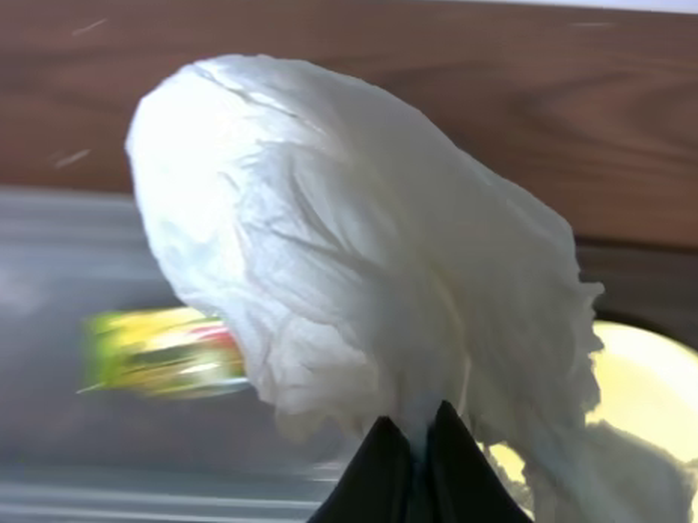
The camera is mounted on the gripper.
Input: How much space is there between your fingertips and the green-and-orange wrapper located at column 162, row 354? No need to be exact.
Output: 243 millimeters
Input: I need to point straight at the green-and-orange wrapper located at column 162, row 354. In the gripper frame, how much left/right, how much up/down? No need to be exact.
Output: left by 148 millimeters, then down by 108 millimeters
